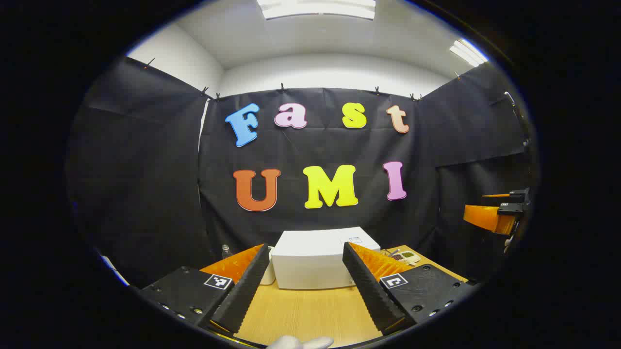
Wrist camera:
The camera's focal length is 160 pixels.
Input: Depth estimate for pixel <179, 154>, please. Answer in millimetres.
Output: 666 millimetres
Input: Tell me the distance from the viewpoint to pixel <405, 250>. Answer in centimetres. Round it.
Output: 69 centimetres
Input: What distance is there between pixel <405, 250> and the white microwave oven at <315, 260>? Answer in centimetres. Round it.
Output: 63 centimetres
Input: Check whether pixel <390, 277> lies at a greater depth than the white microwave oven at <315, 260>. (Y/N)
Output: N
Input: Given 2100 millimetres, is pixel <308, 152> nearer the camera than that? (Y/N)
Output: Y
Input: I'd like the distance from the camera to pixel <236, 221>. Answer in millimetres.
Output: 835 millimetres
